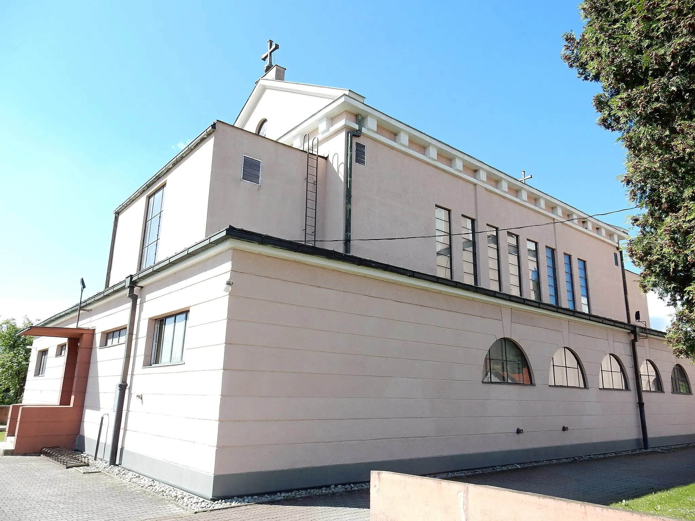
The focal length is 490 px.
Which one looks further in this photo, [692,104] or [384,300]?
[384,300]

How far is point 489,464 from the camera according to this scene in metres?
11.7

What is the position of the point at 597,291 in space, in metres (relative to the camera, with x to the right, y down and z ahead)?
(9.98, 1.23, 19.55)

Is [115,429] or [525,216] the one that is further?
[525,216]

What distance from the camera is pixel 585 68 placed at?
1005cm

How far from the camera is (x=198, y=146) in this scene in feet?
38.5

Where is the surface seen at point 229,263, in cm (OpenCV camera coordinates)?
(-204, 6, 842)

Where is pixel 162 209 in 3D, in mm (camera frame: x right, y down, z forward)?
(-4970, -1362, 13125)

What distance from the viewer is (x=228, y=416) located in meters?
7.89

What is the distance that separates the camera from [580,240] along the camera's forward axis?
19469mm

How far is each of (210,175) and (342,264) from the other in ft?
12.6

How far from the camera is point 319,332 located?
9.24m

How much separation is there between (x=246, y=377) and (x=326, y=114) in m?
7.61

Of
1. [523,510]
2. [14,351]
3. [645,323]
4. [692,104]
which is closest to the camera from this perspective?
[523,510]

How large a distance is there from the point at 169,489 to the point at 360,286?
16.7 feet

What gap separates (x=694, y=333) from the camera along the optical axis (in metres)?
9.99

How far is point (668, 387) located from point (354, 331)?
16594 millimetres

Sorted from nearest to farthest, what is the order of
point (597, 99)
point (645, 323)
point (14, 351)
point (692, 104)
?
point (692, 104), point (597, 99), point (645, 323), point (14, 351)

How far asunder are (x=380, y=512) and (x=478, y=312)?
7.39 metres

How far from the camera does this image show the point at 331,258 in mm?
9438

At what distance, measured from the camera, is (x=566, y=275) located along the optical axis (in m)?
18.4

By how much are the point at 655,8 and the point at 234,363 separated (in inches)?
367
